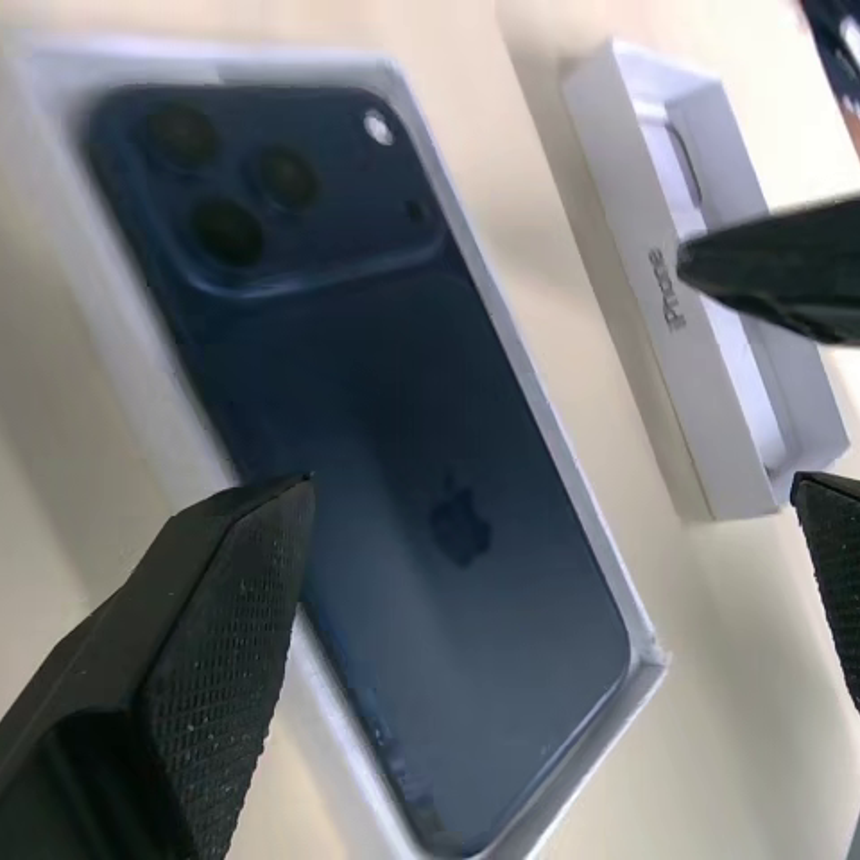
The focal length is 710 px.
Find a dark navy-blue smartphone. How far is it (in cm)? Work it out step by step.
Position in the image: (400, 520)
Edge pixels: (203, 56), (574, 786)
Size in the image = √((574 − 203)² + (786 − 56)²) = 819 px
Real size ≈ 17.1 cm
Distance from the camera = focal length × real size / size in the image = 710 × 17.1 / 819 = 14.8 cm
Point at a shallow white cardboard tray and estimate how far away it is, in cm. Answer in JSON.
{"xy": [638, 642], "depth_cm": 18.5}
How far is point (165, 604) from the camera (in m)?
0.064
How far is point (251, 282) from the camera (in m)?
0.133
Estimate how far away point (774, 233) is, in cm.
14.1
